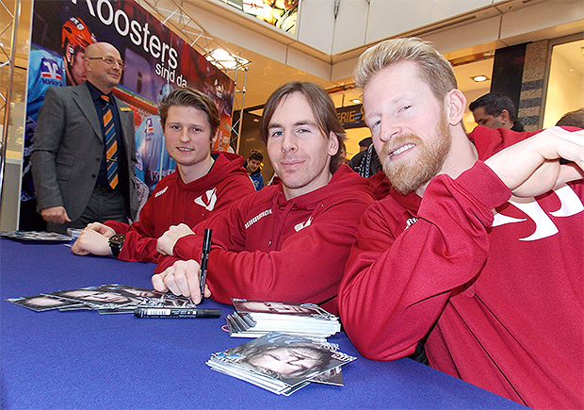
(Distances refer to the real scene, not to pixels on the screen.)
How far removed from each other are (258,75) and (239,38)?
1.64m

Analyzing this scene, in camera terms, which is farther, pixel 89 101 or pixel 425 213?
pixel 89 101

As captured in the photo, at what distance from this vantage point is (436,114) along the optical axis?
1.24 meters

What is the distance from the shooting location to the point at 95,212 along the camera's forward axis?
3266 millimetres

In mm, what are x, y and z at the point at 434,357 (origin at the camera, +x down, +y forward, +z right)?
(438, 1113, 410)

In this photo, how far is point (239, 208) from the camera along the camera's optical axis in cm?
188

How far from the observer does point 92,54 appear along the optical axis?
3365 millimetres

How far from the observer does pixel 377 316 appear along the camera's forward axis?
908 mm

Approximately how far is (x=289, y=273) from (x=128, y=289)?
53 centimetres

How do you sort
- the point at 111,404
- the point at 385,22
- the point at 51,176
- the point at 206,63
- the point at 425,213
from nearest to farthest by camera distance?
1. the point at 111,404
2. the point at 425,213
3. the point at 51,176
4. the point at 206,63
5. the point at 385,22

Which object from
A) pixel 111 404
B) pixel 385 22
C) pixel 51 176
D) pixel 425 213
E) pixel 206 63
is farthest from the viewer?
pixel 385 22

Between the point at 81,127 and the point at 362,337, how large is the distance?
317 centimetres

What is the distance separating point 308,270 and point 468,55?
20.5 feet

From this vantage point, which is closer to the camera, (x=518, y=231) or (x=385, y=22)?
(x=518, y=231)

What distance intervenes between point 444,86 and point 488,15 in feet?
17.9

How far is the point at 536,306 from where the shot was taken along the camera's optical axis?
3.08 feet

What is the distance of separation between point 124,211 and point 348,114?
554cm

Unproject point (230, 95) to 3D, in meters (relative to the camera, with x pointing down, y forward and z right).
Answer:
(-1.82, 6.45, -1.03)

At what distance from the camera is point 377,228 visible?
120cm

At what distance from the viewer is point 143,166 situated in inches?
167

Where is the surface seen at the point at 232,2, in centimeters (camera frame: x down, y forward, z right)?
(-342, 655, -101)

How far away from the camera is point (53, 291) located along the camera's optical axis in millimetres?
1189

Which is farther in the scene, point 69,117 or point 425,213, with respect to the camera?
point 69,117
